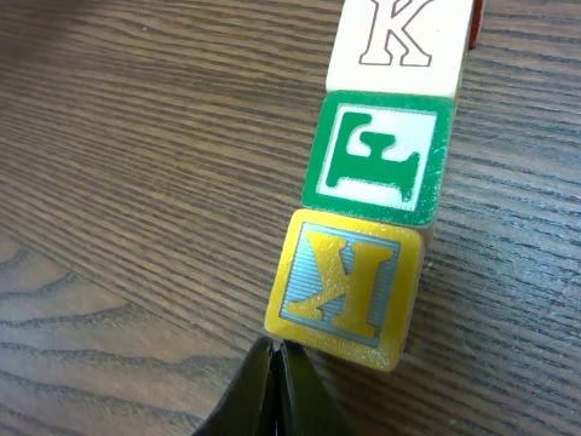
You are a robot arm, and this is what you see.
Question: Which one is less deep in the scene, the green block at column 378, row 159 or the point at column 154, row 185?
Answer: Pretty sure it's the green block at column 378, row 159.

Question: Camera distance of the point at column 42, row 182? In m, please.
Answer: Maybe 0.166 metres.

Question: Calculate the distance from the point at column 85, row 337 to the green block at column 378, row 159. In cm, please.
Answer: Approximately 12.4 centimetres.

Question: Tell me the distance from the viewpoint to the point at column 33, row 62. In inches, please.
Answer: It's 7.3 inches away.

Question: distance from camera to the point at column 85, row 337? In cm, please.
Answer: I'd estimate 14.3 centimetres.

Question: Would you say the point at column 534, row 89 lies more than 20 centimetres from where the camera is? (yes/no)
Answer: no

